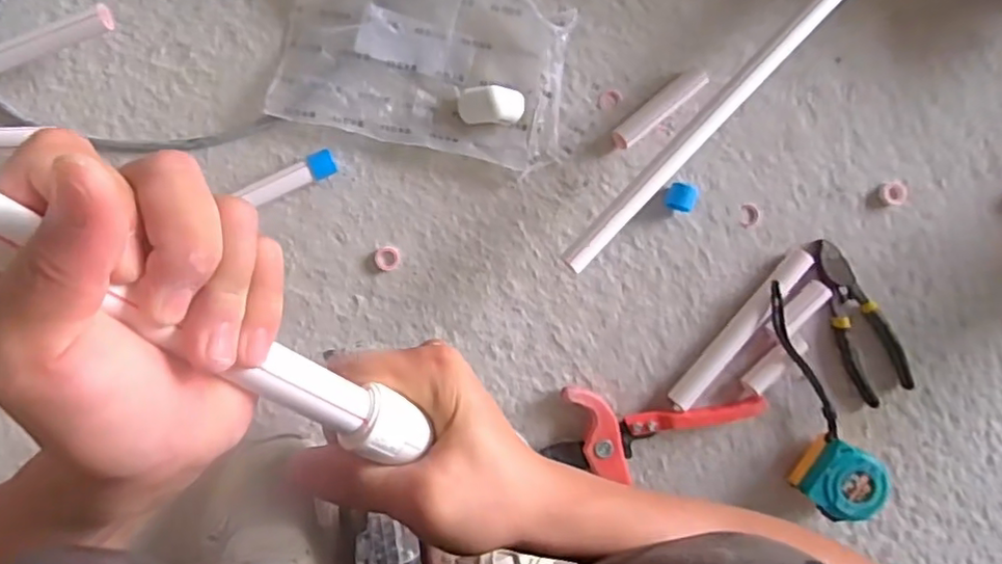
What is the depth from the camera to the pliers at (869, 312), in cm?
58.1
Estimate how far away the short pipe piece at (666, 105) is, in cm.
55.8
